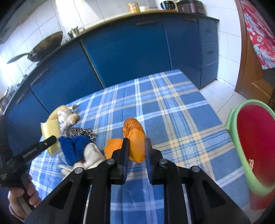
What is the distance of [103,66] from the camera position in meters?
0.487

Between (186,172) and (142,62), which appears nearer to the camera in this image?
(186,172)

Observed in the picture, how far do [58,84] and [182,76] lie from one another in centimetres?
56.7

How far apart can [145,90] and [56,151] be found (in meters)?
0.272

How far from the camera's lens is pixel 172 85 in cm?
25.7

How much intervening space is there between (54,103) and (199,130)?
662mm

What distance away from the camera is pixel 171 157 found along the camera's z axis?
0.138 meters

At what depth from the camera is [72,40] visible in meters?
0.334

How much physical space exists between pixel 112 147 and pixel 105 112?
0.414 feet

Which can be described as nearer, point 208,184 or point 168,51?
point 208,184

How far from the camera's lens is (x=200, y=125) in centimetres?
15.5

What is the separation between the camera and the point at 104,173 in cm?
6.2

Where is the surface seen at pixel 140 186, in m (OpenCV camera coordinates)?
(0.005, 0.099, 0.120)

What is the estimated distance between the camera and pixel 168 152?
5.66 inches

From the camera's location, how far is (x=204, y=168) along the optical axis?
0.108 metres

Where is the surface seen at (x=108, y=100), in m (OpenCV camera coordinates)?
(-0.079, -0.037, 0.287)

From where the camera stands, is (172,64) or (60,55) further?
(172,64)
